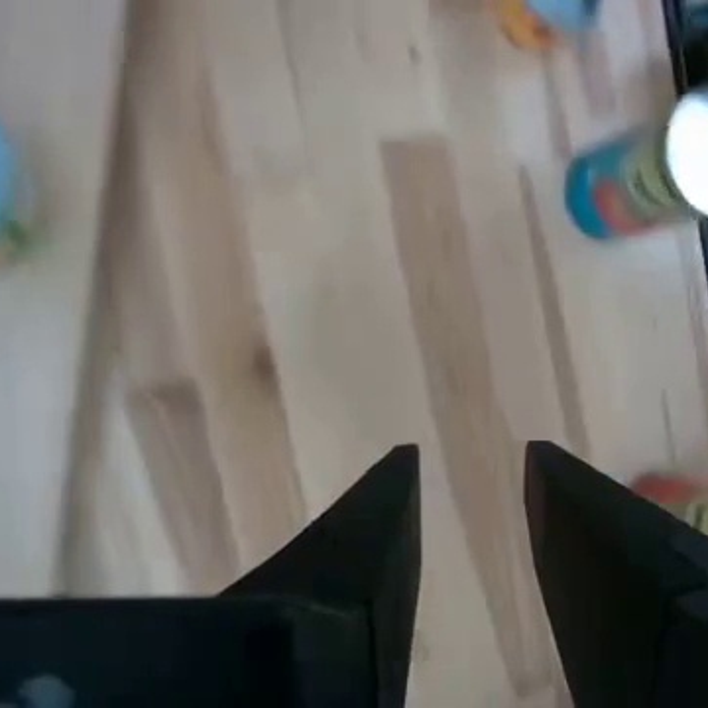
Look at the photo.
side shift to align with the small can at [679, 170] - 13.4 centimeters right.
the small can at [679, 170] up/down from approach axis (gripper frame) - 3.5 centimeters up.
end effector to the small can at [679, 170] axial - 26.5 centimeters.
